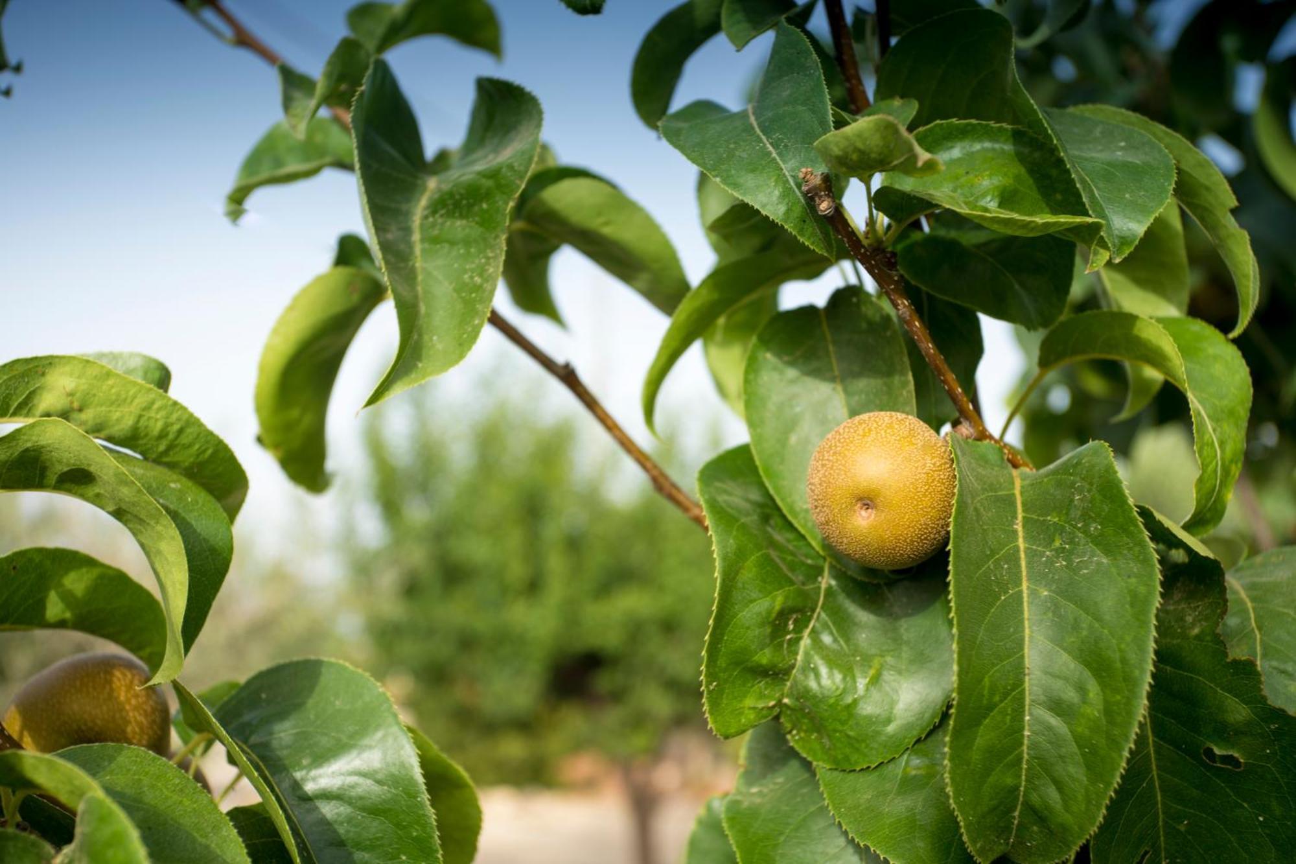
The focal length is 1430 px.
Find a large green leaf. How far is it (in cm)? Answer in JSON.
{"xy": [1046, 646], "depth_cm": 34.9}
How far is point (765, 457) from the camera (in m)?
0.42
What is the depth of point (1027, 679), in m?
0.35
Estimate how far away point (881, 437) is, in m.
0.39
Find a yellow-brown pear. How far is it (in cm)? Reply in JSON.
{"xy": [882, 489], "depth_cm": 37.6}
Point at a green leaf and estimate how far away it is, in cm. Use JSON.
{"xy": [439, 217], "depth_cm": 42.8}
